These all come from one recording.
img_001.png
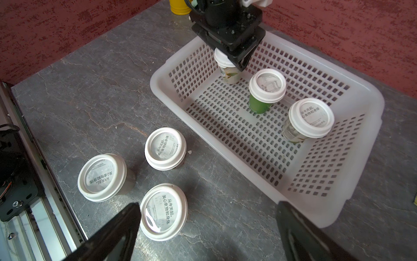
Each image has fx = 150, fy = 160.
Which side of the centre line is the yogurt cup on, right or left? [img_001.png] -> right
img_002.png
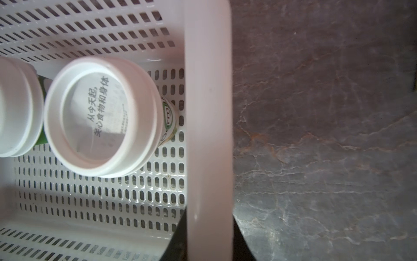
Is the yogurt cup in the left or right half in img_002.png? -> left
